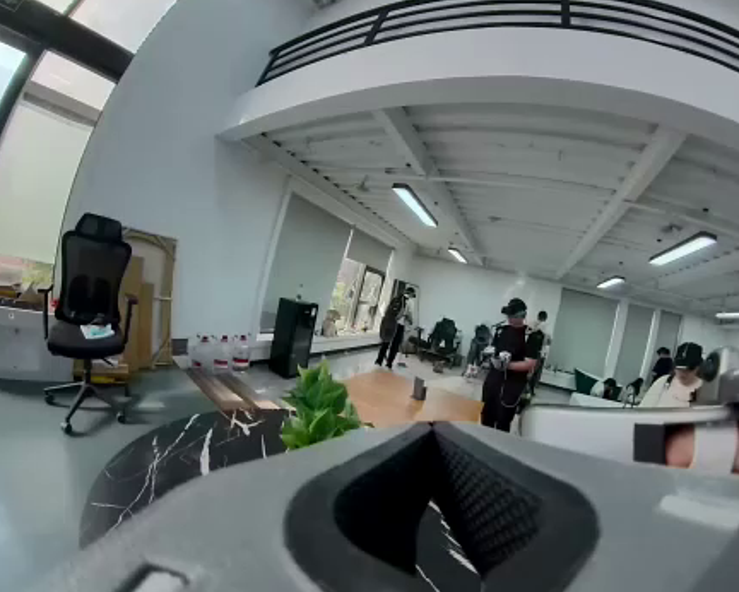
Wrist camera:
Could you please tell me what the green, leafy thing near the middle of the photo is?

A leafy plant

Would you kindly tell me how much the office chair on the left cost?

I'm sorry, but the chair's price can't be told from the photo.

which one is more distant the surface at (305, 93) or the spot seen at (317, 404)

the surface at (305, 93)

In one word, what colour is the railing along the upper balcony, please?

Black

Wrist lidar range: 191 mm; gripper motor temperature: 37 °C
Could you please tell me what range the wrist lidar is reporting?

The wrist lidar is reporting a range of 191 mm.

